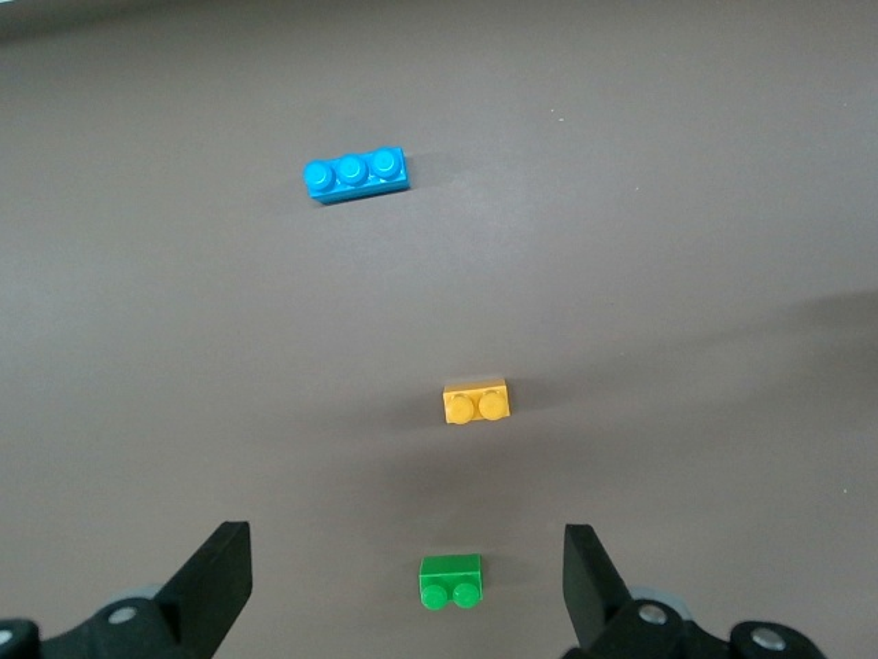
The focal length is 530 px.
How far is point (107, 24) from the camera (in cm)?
53.1
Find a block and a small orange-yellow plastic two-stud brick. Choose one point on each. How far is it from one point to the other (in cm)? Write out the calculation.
Block: at (349, 177), depth ≈ 49.3 cm
Small orange-yellow plastic two-stud brick: at (473, 401), depth ≈ 51.8 cm
Difference across the image ≈ 24.1 cm
Depth difference = 51.8 - 49.3 = 2.5 cm
Distance = √(difference across the image² + depth difference²) = √(24.1² + 2.5²) = 24.2 cm
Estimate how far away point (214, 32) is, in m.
0.528
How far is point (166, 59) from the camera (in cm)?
53.2
